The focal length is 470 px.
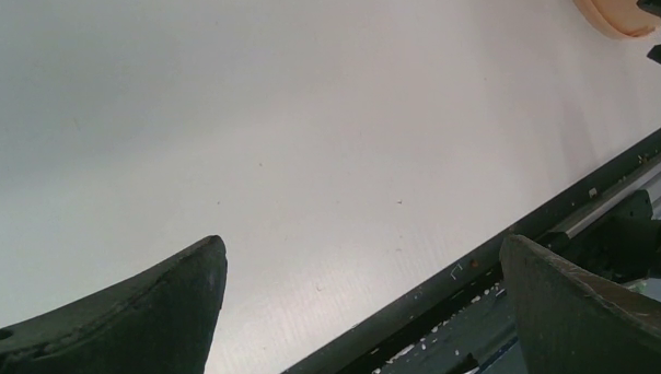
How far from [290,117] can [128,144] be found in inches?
4.14

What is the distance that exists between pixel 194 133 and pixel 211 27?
7.0cm

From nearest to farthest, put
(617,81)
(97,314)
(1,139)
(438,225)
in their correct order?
1. (97,314)
2. (1,139)
3. (438,225)
4. (617,81)

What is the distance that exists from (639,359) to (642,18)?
0.57 meters

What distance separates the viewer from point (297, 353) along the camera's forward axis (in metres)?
0.33

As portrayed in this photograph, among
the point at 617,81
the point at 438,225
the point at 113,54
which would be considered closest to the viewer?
the point at 113,54

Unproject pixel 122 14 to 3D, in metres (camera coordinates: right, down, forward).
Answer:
(-0.121, -0.100, 0.283)

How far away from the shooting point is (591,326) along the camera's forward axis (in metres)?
0.09

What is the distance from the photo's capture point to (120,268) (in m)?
0.28

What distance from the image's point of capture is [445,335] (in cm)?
38.8

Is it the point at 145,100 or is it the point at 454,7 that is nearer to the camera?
the point at 145,100

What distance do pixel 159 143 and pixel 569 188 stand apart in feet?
1.37

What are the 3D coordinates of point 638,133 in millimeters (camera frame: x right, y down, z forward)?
(393, -68, 566)

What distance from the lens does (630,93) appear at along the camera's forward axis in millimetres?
562

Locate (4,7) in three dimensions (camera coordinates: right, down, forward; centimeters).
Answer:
(-16.8, -9.3, 25.7)

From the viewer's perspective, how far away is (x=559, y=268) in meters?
0.11

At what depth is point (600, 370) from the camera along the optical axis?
8.3cm

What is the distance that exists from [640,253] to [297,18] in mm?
404

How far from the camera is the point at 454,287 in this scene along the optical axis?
410mm

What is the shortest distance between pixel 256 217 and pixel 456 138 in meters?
0.20

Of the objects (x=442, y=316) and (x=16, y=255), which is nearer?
(x=16, y=255)

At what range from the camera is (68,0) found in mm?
271

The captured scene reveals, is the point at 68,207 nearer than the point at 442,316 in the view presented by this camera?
Yes
